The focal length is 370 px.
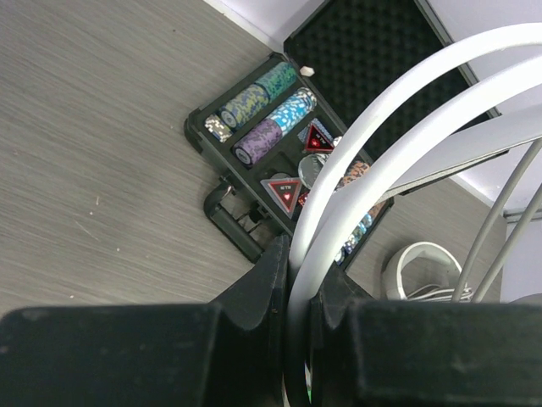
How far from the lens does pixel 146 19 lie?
0.558m

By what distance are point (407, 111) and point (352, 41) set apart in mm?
138

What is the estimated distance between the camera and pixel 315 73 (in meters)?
0.603

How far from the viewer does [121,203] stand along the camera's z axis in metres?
0.496

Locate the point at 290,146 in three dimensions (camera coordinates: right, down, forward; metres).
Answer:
(0.031, -0.089, 0.571)

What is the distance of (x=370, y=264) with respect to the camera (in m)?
0.665

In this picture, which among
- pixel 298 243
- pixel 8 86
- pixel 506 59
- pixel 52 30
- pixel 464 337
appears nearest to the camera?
pixel 464 337

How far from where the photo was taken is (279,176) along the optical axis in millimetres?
561

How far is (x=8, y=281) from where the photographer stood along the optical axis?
429mm

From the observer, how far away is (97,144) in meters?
0.497

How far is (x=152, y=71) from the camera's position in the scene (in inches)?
21.60

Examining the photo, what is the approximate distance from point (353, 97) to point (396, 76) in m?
0.081

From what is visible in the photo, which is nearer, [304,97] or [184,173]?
[184,173]

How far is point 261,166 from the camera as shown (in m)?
0.541

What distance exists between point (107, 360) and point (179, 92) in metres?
0.569

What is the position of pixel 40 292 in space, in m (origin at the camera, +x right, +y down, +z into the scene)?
(-0.263, 0.102, 0.440)

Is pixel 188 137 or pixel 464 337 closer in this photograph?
pixel 464 337

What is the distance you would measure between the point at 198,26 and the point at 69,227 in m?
0.362

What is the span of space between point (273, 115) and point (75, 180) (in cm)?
27.8

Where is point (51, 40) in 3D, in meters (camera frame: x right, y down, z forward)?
(-0.282, -0.210, 0.496)

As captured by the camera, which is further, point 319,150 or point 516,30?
point 319,150

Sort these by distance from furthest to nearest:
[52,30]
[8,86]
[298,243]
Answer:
[52,30] → [8,86] → [298,243]

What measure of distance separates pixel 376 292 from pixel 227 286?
11.31 inches
